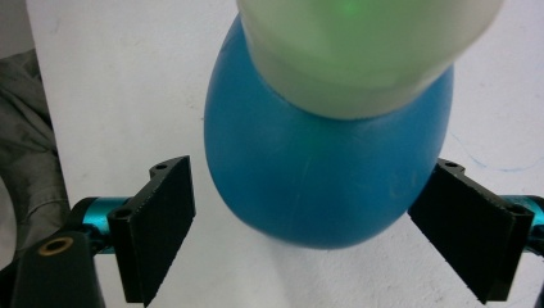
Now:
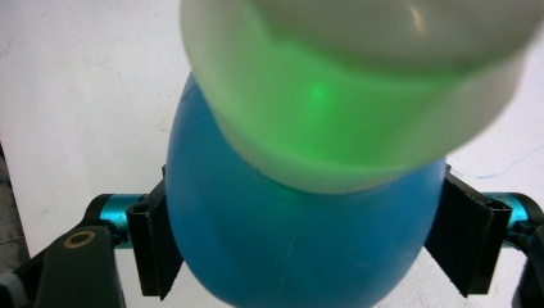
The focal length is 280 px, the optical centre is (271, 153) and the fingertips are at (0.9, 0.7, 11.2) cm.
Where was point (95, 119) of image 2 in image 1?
[130, 95]
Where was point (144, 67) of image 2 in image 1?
[177, 47]
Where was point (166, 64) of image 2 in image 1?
[197, 45]
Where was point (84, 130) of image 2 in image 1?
[120, 104]
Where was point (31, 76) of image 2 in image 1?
[75, 53]
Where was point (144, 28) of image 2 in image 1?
[178, 10]
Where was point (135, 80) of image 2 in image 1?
[168, 59]
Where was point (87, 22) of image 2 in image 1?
[127, 4]
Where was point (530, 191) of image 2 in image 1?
out of view
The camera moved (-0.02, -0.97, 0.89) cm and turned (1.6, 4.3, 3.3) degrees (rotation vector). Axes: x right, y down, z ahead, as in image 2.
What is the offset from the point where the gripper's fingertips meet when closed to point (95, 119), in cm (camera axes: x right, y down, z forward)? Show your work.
In image 1: (130, 95)
Lens distortion: small
With the camera's turn undone = (130, 95) rotated by (-1.6, -4.3, -3.3) degrees = (100, 110)
Parallax in y = 110 - 119 = -9 px, too small to triangulate
Estimated depth ≈ 22.6 cm
Right of the camera = (x - centre x) × depth / focal length = (95 - 271) × 22.6 / 280 = -14.2 cm
Down from the camera = (y - centre y) × depth / focal length = (119 - 153) × 22.6 / 280 = -2.7 cm
Offset = (right, down, depth) - fingertips = (-14.2, -2.7, 22.6) - (0.9, 0.7, 11.2) = (-15.1, -3.4, 11.4) cm
Between the fingers? no
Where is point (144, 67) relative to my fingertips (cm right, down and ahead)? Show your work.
In image 1: (177, 47)
Lens distortion: small
With the camera's turn undone = (177, 47) rotated by (-1.6, -4.3, -3.3) degrees = (148, 59)
Parallax in y = 59 - 67 = -8 px, too small to triangulate
Estimated depth ≈ 24.2 cm
Right of the camera = (x - centre x) × depth / focal length = (144 - 271) × 24.2 / 280 = -11.0 cm
Down from the camera = (y - centre y) × depth / focal length = (67 - 153) × 24.2 / 280 = -7.4 cm
Offset = (right, down, depth) - fingertips = (-11.0, -7.4, 24.2) - (0.9, 0.7, 11.2) = (-11.9, -8.1, 13.0) cm
Between the fingers? no
